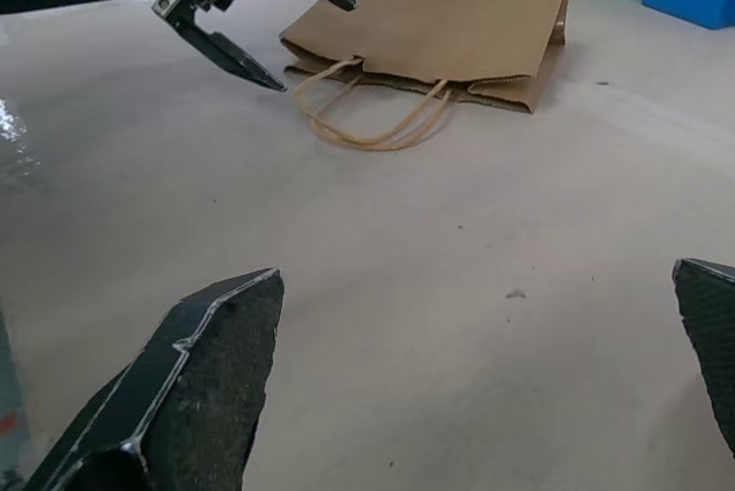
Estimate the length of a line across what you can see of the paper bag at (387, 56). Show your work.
Actual size ≈ 19.8 cm
Endpoints: (296, 54), (554, 60)
Size in the image = √((554 − 296)² + (60 − 54)²) = 258 px
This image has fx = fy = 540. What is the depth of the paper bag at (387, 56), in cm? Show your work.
Distance from the camera = focal length × actual size / size in the image = 540 × 19.8 / 258 = 41.4 cm
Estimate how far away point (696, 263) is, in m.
0.096
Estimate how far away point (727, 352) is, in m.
0.085
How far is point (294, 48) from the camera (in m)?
0.397
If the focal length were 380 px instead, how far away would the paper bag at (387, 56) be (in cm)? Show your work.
Distance from the camera = focal length × actual size / size in the image = 380 × 19.8 / 258 = 29.2 cm
